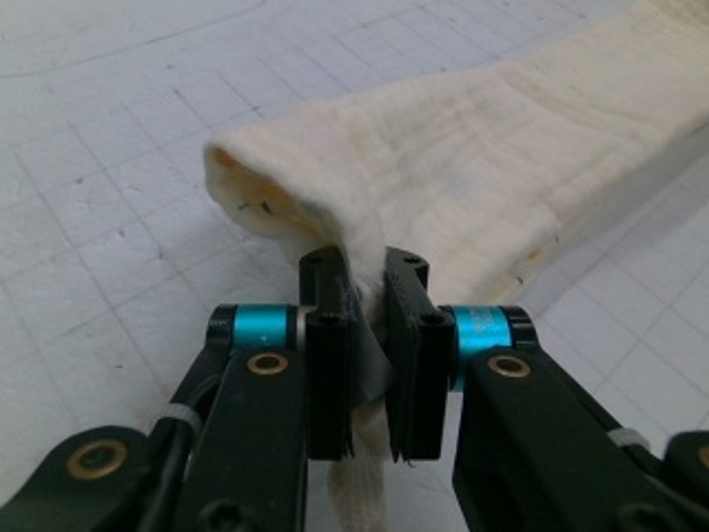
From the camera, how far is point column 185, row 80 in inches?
7.1
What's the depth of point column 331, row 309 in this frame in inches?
3.2
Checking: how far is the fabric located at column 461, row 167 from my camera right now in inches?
6.9
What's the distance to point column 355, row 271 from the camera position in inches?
4.1
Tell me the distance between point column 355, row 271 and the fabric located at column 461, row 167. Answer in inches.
3.4
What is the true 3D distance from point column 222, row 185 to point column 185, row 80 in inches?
3.1
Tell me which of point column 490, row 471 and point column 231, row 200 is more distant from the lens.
point column 231, row 200
